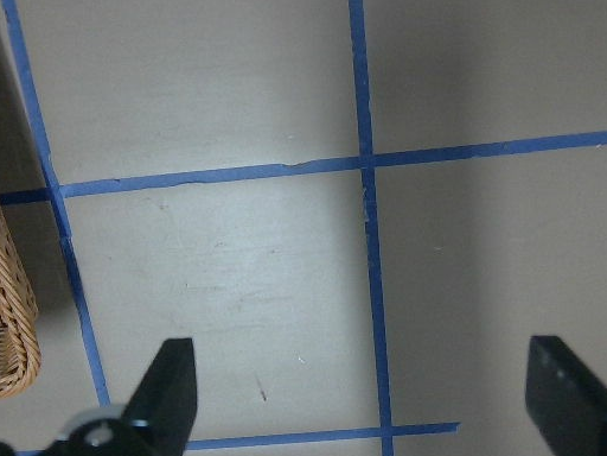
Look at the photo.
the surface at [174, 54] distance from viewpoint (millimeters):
389
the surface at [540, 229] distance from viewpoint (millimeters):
417
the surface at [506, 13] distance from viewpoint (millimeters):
370
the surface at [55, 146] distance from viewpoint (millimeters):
415
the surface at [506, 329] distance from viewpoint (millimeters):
445
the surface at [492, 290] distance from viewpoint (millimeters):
435
